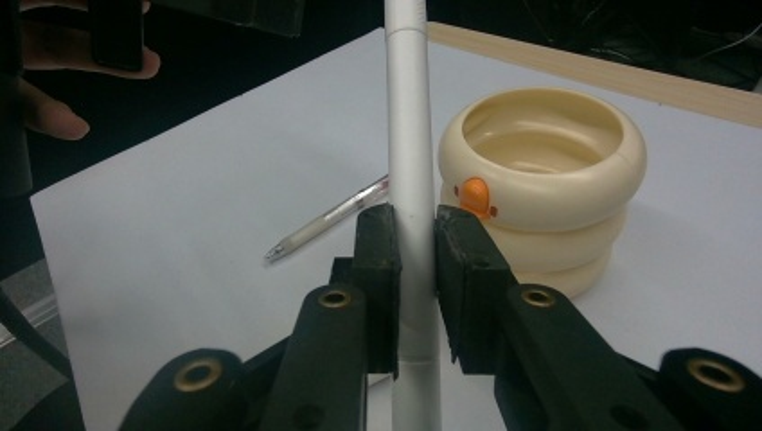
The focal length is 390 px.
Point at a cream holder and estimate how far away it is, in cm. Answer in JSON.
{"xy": [543, 148], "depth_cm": 24.8}
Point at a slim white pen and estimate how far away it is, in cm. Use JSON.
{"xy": [371, 193], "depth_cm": 32.0}
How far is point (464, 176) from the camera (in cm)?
19.0
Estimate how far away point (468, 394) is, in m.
0.207
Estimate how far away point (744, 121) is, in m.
0.351
